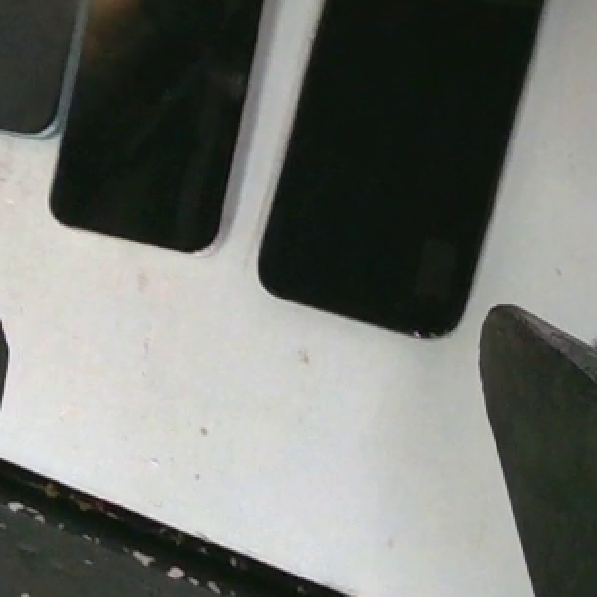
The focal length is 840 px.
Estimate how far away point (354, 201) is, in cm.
28.3
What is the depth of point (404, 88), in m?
0.281
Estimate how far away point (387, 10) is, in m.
0.284
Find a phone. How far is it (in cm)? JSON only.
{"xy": [422, 47], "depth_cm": 28.0}
